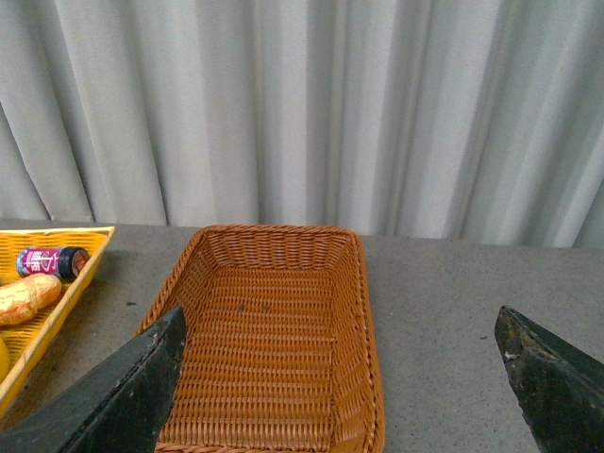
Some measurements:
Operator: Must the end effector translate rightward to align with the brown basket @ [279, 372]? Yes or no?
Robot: no
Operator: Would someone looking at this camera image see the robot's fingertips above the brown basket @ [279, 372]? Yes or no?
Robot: yes
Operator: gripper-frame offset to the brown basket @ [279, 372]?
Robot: 33 millimetres left; 267 millimetres down; 199 millimetres forward
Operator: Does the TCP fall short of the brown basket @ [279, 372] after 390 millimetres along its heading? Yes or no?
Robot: no
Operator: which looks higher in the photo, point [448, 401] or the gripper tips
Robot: the gripper tips
